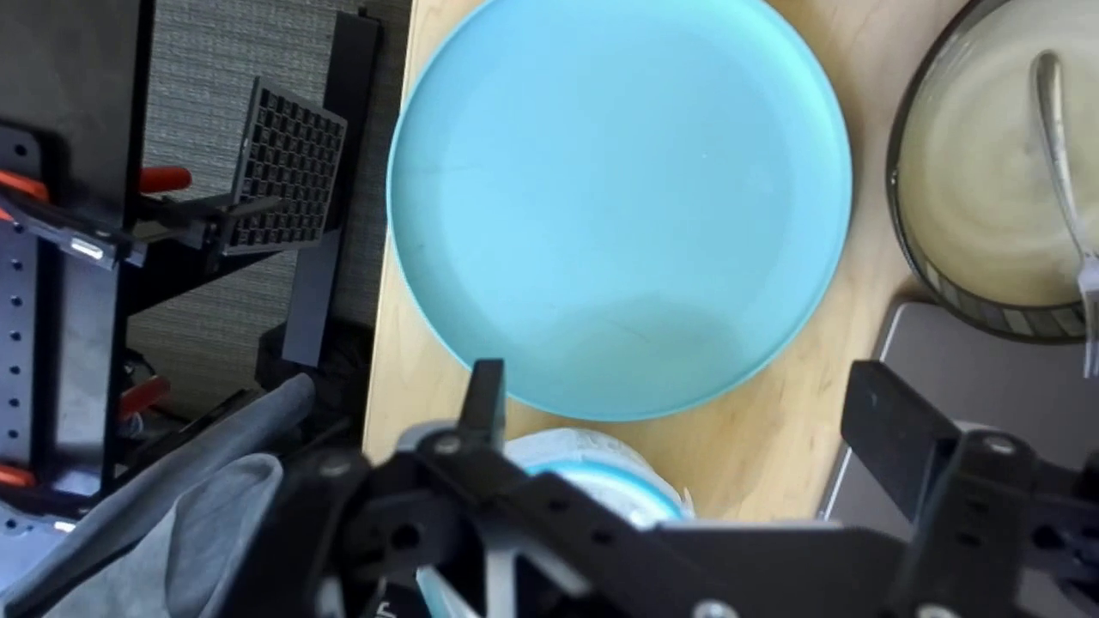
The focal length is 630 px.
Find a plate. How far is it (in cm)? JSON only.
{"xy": [618, 189], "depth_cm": 37.7}
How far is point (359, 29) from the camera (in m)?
1.009
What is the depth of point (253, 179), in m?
0.731
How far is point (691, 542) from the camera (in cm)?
9.0
